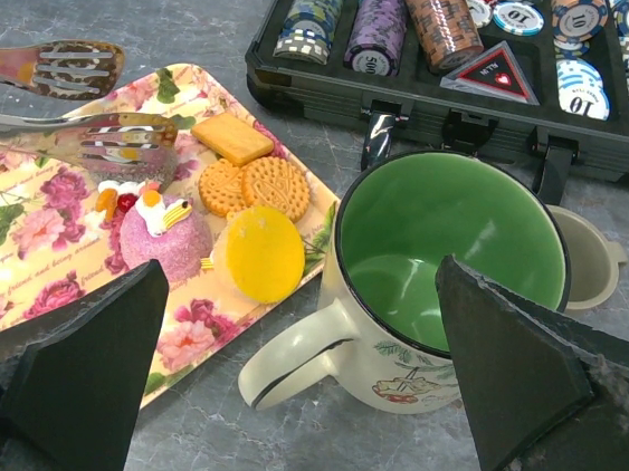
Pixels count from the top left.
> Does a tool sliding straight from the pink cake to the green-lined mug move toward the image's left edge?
no
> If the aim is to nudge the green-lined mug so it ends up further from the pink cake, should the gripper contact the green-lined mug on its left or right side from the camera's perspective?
left
